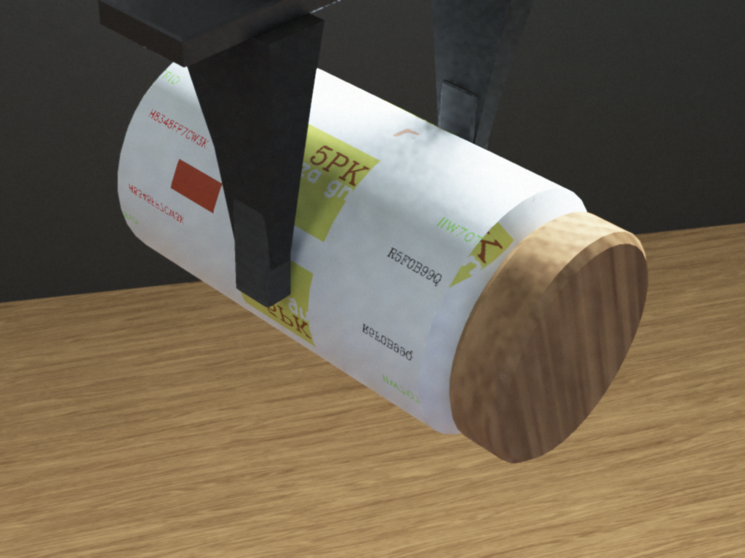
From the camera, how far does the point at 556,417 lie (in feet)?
0.996

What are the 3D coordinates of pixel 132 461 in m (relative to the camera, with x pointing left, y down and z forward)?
(0.403, 0.307, 2.220)

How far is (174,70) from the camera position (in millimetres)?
334

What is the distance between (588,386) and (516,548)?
172.9cm

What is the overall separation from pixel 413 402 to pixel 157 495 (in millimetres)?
1896

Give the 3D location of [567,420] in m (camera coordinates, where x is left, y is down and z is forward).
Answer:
(-0.046, 0.033, 0.309)

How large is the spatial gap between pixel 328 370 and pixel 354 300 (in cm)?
219.5

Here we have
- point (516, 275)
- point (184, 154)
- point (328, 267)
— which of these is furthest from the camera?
point (184, 154)

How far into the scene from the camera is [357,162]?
30.2 centimetres

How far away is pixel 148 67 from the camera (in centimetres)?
261.4

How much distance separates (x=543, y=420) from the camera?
298 millimetres

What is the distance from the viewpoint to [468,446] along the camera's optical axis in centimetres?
223.9

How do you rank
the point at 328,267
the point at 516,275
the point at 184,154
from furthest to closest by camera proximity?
the point at 184,154
the point at 328,267
the point at 516,275

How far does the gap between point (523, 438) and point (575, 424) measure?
0.025 meters

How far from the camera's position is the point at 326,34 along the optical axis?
8.718 feet

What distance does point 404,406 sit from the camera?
11.90 inches

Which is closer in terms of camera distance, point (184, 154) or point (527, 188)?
point (527, 188)

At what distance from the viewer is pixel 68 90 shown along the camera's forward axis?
2601 mm

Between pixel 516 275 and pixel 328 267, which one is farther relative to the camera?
pixel 328 267

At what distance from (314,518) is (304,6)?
186.2 cm

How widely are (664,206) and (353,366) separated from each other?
276.7 centimetres

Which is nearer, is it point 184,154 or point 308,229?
point 308,229

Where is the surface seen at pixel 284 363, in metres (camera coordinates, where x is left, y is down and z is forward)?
(0.166, 0.161, 2.508)
